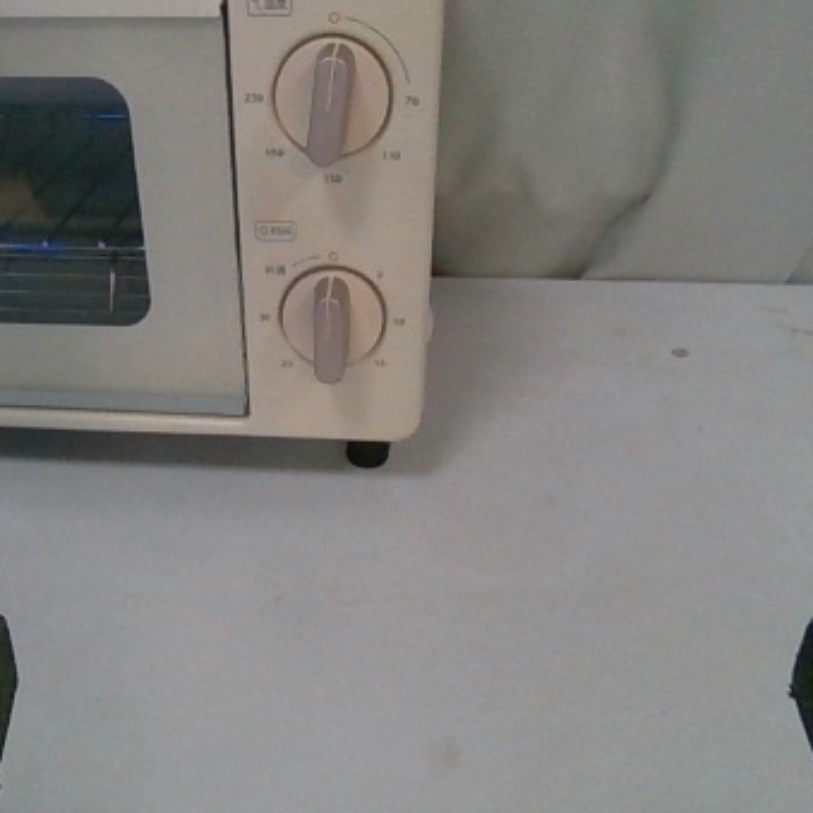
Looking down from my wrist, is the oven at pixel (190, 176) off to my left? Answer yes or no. yes
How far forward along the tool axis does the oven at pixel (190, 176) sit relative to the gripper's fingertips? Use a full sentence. Measured along the approach axis, the fingertips are short of the oven at pixel (190, 176) by 9.1 inches.
